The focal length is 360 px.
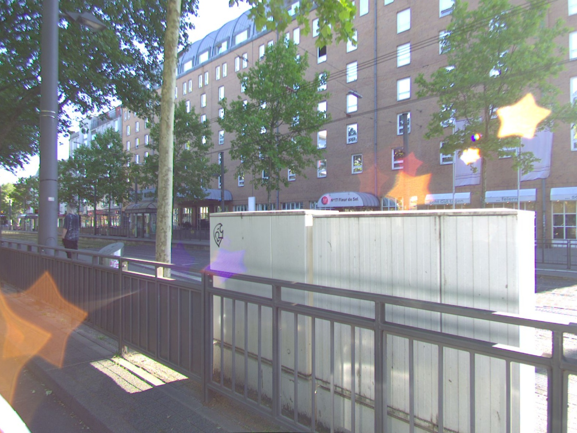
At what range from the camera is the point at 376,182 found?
31213 millimetres

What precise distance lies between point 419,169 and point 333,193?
827 cm

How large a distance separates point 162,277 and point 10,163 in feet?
133

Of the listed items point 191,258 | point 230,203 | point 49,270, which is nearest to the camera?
point 49,270

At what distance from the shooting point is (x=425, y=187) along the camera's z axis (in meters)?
28.5

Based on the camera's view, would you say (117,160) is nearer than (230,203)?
Yes

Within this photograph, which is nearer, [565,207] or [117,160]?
[565,207]

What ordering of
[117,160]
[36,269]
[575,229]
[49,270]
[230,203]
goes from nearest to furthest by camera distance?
[49,270] < [36,269] < [575,229] < [117,160] < [230,203]

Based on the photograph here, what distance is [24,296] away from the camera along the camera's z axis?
650 centimetres

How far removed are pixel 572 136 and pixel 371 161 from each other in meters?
13.4

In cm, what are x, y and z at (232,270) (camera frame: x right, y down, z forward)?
(-195, 183, 1245)

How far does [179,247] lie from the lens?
23168mm

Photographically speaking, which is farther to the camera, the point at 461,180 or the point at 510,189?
the point at 510,189

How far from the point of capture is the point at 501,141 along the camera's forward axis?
11.6 metres

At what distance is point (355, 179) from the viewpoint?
1285 inches

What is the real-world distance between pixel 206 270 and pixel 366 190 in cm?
2231

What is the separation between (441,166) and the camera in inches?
1095

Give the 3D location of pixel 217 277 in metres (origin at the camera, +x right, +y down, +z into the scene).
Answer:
(-2.18, 1.81, 10.96)

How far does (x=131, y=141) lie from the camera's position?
203 feet

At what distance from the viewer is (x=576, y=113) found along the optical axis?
11662 mm

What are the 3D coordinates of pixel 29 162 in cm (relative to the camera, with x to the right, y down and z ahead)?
(-2698, -550, 3627)

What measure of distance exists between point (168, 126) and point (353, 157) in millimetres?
30071

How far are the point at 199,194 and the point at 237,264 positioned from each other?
693 inches
